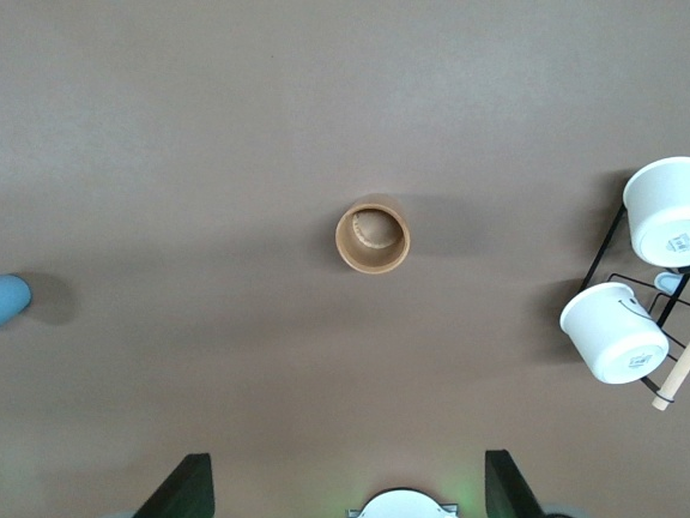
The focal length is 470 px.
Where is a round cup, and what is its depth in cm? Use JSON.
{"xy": [678, 221], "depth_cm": 46.2}
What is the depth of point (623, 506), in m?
0.754
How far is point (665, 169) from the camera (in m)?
0.498
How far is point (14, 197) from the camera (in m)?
0.634
